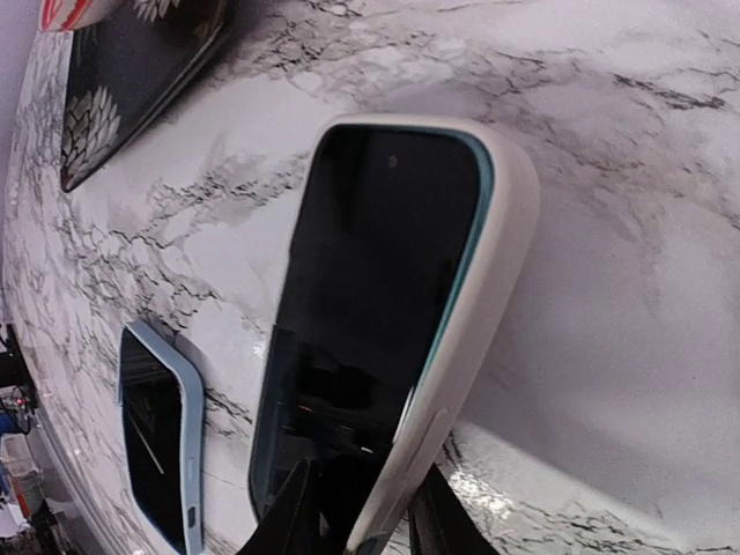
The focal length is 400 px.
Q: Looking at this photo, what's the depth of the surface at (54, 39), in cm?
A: 34.3 centimeters
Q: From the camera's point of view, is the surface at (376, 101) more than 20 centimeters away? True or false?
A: False
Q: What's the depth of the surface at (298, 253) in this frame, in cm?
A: 10.6 centimeters
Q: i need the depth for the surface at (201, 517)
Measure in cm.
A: 19.4 centimeters
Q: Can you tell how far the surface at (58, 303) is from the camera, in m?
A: 0.309 meters
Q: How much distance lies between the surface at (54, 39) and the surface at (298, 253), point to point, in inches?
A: 21.0 inches
